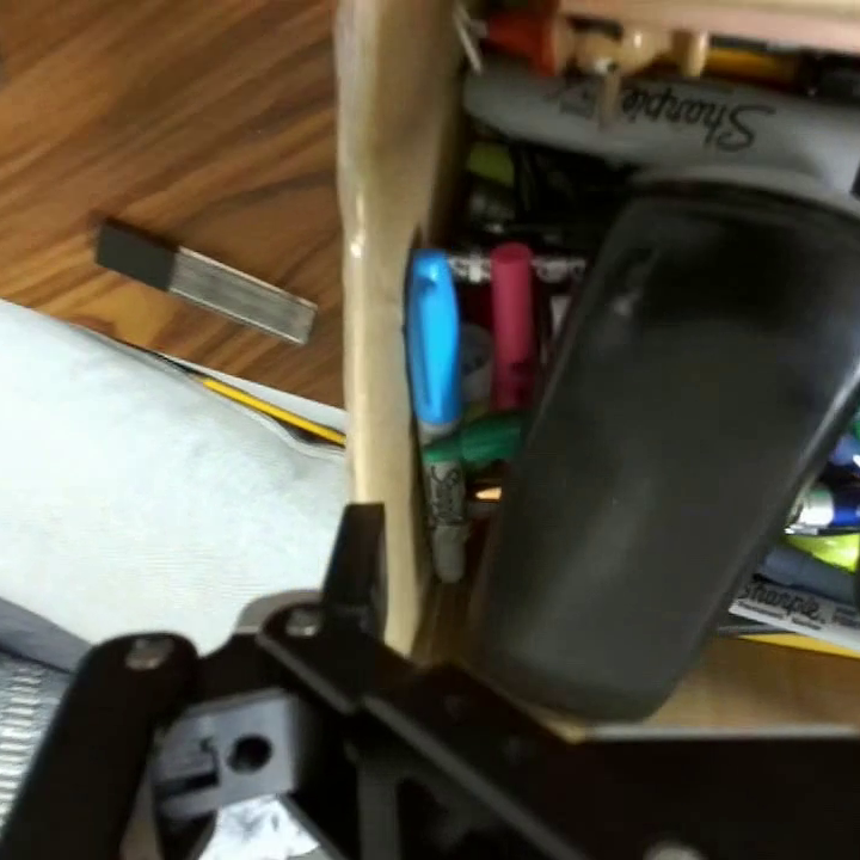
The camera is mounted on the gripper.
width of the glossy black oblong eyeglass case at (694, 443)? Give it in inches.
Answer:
2.2 in
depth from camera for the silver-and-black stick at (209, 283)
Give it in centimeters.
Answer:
27.8 cm
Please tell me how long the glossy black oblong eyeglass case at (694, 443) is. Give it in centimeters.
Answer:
13.3 cm
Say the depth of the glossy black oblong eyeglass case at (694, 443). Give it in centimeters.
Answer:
17.6 cm
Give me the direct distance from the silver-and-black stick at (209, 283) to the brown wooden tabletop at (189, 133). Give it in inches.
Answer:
1.8 in
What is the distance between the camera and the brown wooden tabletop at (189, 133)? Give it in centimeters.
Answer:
25.4 cm
